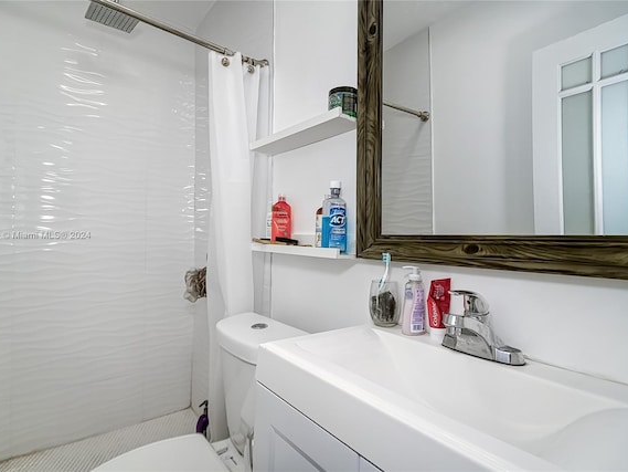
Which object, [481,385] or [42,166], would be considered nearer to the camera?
[481,385]

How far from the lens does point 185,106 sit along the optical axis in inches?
78.8

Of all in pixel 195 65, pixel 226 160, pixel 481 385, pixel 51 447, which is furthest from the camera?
pixel 195 65

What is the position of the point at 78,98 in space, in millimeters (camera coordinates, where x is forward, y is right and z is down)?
(1658, -1195, -695)

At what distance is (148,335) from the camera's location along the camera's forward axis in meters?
1.86

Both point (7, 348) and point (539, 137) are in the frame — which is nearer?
point (539, 137)

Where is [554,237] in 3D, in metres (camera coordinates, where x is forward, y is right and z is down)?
(0.63, 0.44, 0.00)

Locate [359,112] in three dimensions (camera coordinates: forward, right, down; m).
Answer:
(0.98, 0.13, -0.36)

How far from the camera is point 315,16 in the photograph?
1221 millimetres

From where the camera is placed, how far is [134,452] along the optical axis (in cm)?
100

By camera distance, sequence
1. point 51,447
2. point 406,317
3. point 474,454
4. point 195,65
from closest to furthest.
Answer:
point 474,454 → point 406,317 → point 51,447 → point 195,65

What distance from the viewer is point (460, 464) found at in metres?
0.38

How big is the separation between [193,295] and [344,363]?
145 centimetres

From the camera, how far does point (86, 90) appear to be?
5.51ft

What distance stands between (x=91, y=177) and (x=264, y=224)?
994 millimetres

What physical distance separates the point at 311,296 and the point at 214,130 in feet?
2.53

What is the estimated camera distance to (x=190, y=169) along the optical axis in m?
2.02

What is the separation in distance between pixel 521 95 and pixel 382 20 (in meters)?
0.47

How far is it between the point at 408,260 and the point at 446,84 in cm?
44

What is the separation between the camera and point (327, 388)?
547 mm

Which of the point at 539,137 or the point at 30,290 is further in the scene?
the point at 30,290

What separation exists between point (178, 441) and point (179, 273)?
3.51 ft

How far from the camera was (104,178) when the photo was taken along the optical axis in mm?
1722
